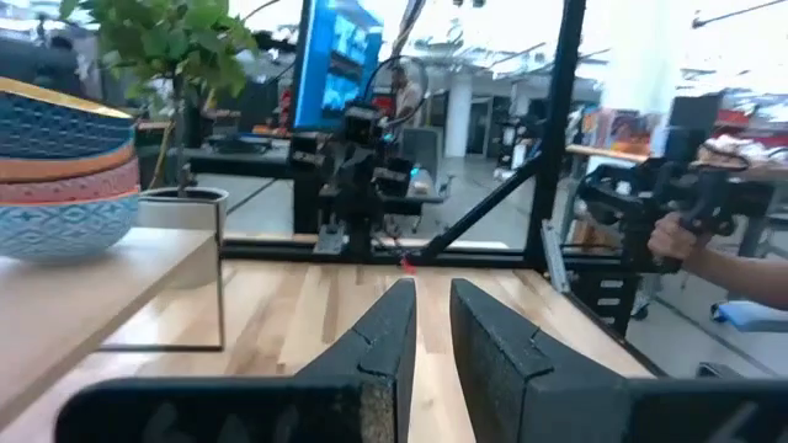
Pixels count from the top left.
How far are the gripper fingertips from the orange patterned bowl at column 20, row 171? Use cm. 31.1 centimeters
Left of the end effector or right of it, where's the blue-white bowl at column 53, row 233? left
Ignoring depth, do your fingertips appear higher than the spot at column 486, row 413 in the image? yes
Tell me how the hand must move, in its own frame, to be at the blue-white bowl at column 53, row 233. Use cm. left 26.2 centimeters / down 4.8 centimeters / forward 17.1 centimeters
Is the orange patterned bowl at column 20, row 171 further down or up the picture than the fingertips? up
